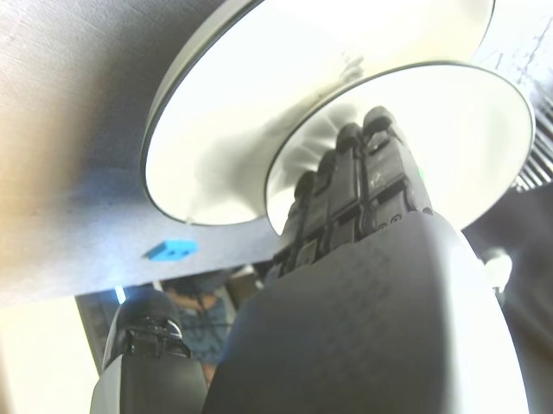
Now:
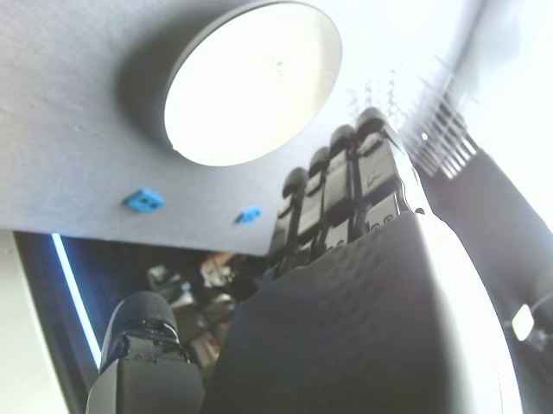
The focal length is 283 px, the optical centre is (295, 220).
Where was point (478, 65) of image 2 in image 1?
out of view
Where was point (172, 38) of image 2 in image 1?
[141, 49]
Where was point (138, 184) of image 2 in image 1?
[158, 238]
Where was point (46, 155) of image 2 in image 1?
[7, 246]
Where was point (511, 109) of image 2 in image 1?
out of view
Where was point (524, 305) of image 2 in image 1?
out of view
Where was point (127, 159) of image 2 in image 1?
[132, 222]
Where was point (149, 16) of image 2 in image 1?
[70, 15]
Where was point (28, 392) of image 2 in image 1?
out of view
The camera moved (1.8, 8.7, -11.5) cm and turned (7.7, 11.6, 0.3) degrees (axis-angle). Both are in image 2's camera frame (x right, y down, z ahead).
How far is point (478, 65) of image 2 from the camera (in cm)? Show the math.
In image 1: out of view, so can't triangulate
Depth ≈ 45.9 cm
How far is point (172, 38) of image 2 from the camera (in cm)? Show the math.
In image 1: (141, 49)
Lens distortion: small
Corrected for the turn = (141, 49) rotated by (-7.7, -11.6, -0.3) degrees = (71, 79)
Parallax in x = 71 - 172 = -101 px
Pixels from centre = 71 - 295 = -224 px
Depth = (focal length · move right - pixels from centre · move ahead) / parallax = (283 · 1.8 - (-224) · (-11.5)) / (-101) = (509.4 - 2576) / (-101) = -2066.6 / (-101) = 20.5 cm
